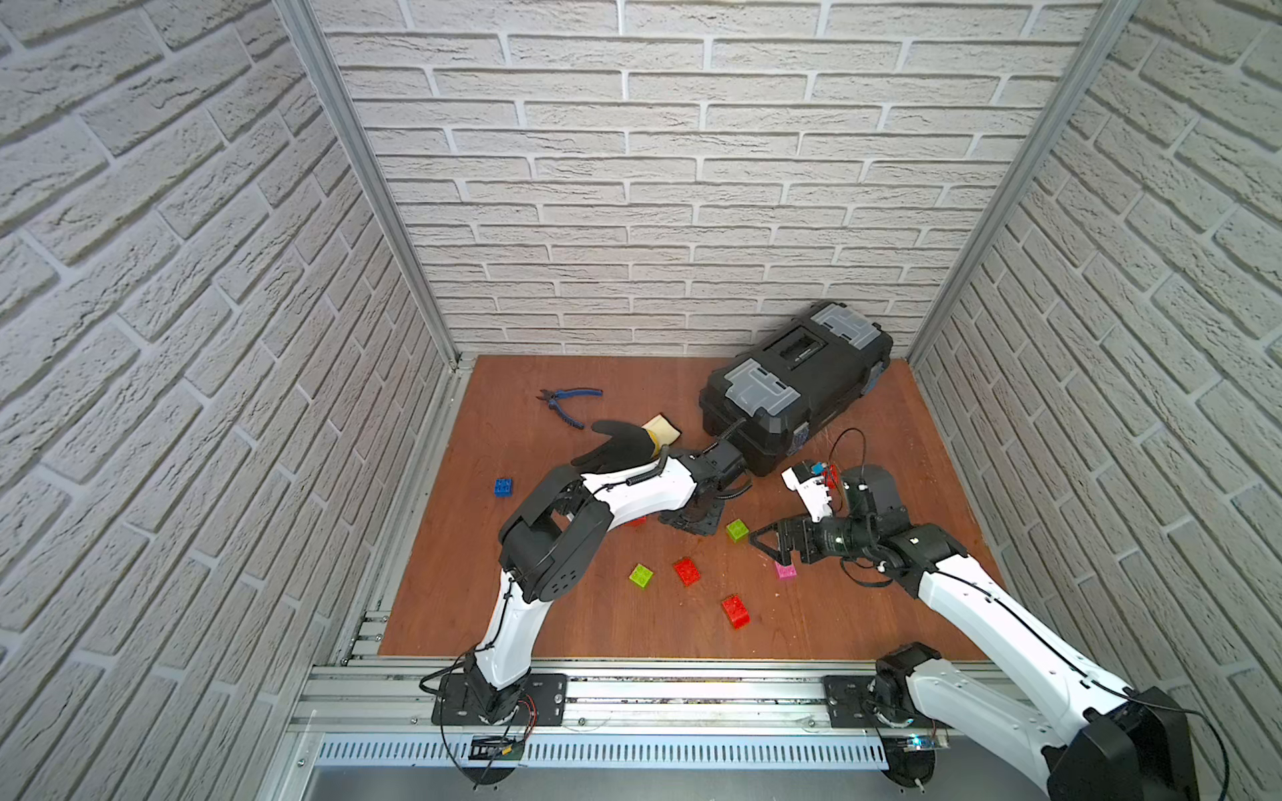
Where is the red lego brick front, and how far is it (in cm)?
(738, 614), 83.2 cm
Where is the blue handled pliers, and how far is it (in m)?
(553, 398), 1.125 m
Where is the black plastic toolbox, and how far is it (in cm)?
(756, 408), 90.5 cm
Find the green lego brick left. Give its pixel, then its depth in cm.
(640, 575), 86.9 cm
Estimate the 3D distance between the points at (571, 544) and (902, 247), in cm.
94.9
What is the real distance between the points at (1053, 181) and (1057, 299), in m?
0.21
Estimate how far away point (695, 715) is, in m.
0.75
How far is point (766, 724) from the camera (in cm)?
74.9
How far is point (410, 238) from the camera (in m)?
1.01
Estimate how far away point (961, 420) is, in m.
1.08
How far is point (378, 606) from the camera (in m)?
0.87
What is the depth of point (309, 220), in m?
0.75
